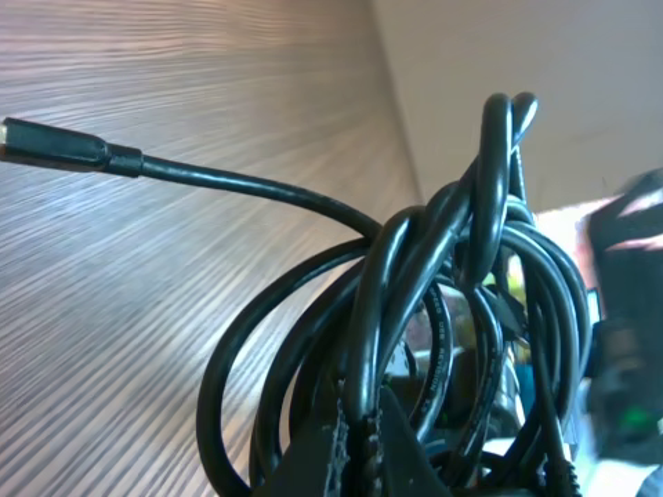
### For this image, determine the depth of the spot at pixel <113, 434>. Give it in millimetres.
219 mm

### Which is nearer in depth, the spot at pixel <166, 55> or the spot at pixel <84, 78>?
the spot at pixel <84, 78>

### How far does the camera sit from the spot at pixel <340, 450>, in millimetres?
70 mm

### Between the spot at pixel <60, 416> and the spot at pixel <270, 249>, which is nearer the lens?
the spot at pixel <60, 416>

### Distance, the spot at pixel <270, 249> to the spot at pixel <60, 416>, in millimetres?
196 mm

